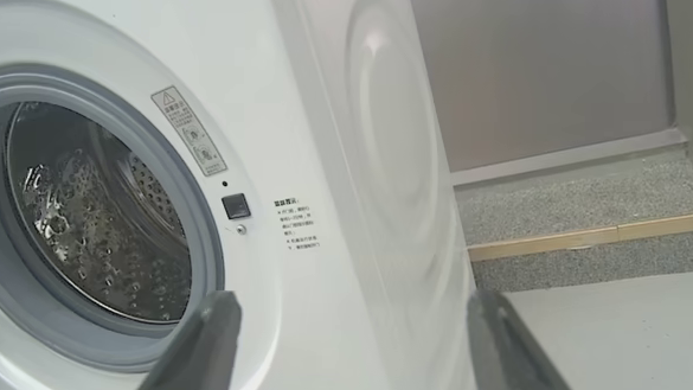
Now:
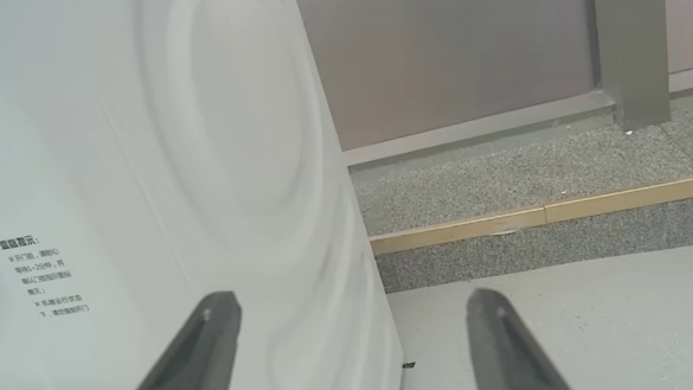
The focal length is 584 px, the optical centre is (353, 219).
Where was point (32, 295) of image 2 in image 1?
[286, 235]
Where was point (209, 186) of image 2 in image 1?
[377, 181]
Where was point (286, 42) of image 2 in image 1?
[416, 84]
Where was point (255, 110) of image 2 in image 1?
[400, 133]
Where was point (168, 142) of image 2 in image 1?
[360, 149]
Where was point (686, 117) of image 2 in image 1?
out of view
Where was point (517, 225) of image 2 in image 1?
[592, 242]
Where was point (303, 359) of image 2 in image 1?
[425, 314]
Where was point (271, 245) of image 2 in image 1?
[408, 228]
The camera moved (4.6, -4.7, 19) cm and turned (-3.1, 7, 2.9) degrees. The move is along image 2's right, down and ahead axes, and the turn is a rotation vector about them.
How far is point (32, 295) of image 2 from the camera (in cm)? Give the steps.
Same point in image 1: (286, 235)
Lens distortion: small
Corrected for the turn = (286, 235) rotated by (3.1, -7, -2.9) degrees = (212, 209)
Disparity in x = 212 - 32 = 180 px
Pixels from centre = 212 - 353 = -141 px
Depth = (focal length * move right - pixels from centre * move ahead) / disparity = (584 * 4.6 - (-141) * 19) / 180 = (2686.4 - (-2679)) / 180 = 5365.4 / 180 = 29.8 cm
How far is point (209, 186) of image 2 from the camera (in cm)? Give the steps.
Same point in image 1: (377, 181)
Lens distortion: small
Corrected for the turn = (377, 181) rotated by (3.1, -7, -2.9) degrees = (303, 150)
Disparity in x = 303 - 209 = 94 px
Pixels from centre = 303 - 353 = -50 px
Depth = (focal length * move right - pixels from centre * move ahead) / disparity = (584 * 4.6 - (-50) * 19) / 94 = (2686.4 - (-950)) / 94 = 3636.4 / 94 = 38.7 cm
